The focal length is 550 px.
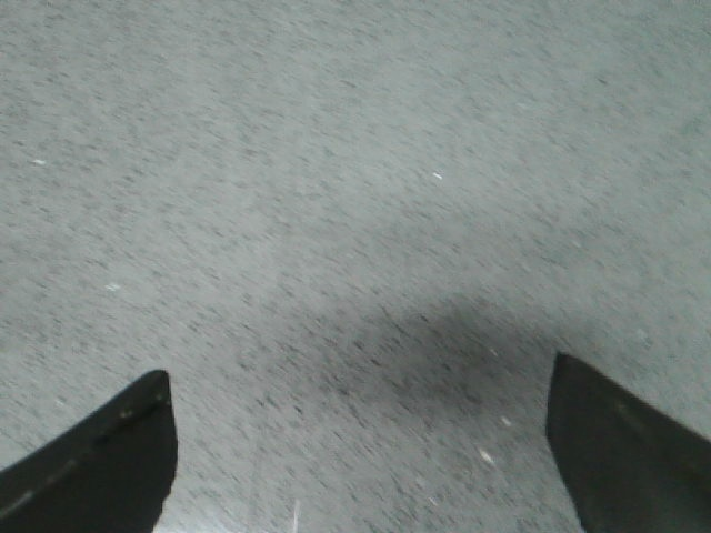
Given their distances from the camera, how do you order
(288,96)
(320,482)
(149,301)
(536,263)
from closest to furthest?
(320,482)
(149,301)
(536,263)
(288,96)

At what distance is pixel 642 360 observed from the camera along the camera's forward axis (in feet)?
1.067

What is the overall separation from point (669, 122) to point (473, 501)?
27.9 centimetres

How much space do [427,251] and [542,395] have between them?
0.106 m

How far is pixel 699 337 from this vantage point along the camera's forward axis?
13.05 inches

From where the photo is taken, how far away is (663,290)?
0.339m

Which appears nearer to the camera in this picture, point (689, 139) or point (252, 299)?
point (252, 299)

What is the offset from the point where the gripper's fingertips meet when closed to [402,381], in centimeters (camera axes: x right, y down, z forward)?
(2.6, 4.1, 19.6)

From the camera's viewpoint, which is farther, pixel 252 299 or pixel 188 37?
pixel 188 37

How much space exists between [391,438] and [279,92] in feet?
0.745

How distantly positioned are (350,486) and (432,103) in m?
0.243

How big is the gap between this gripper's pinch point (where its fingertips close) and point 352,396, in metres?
0.198

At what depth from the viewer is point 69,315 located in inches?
12.25

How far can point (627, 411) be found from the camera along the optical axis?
0.290 ft

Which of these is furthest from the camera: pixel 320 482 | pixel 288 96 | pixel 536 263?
pixel 288 96

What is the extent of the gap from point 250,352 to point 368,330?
6.9 centimetres

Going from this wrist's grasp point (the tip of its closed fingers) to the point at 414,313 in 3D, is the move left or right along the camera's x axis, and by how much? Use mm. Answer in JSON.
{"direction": "right", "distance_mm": 34}

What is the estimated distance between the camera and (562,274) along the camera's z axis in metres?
0.338

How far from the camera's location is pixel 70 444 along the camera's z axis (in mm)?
85

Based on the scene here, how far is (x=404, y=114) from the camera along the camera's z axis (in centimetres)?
36.3

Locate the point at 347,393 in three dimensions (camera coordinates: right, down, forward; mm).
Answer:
(-3, 79, 308)

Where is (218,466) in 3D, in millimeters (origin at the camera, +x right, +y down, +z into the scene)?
(-71, 114, 293)

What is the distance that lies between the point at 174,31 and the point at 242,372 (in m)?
0.232

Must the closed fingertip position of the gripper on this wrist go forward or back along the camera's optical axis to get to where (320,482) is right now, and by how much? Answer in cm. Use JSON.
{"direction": "forward", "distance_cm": 17.8}

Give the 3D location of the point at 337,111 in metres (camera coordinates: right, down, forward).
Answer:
(-0.010, -0.094, 0.361)

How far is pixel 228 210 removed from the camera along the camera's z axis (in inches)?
13.22

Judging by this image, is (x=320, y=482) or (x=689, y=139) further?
(x=689, y=139)
